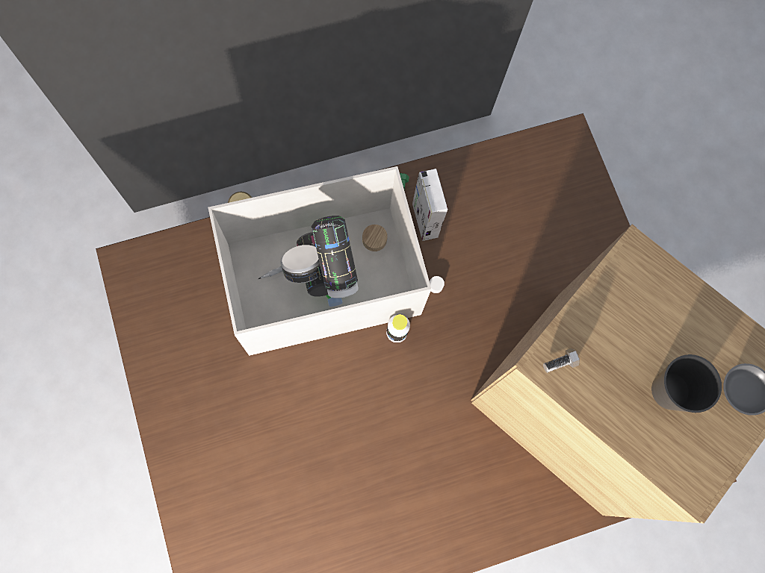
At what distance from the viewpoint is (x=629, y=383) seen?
1.213 metres

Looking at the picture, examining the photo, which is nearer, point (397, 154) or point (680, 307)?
point (680, 307)

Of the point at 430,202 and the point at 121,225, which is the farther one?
the point at 121,225

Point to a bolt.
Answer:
(563, 360)

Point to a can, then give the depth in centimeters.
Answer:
[301, 264], 153.1 centimeters

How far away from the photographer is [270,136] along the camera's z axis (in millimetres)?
2227

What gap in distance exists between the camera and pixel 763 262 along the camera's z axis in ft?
8.092

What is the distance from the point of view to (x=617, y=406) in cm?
120.3

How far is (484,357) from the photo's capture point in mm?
1686

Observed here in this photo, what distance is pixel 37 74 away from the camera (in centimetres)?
163.8

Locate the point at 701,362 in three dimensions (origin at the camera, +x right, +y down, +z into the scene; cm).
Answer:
(47.1, 11.3, 115.2)

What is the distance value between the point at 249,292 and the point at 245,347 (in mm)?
164

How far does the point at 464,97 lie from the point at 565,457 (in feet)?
4.241

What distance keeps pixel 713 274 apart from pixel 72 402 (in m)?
1.982

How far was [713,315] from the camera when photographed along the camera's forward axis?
124.8cm

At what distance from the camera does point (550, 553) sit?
2.212 m

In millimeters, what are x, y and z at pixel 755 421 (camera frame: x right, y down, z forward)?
(576, 208, 1206)

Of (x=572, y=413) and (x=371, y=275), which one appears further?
(x=371, y=275)

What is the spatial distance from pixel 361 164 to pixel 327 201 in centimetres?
89.8
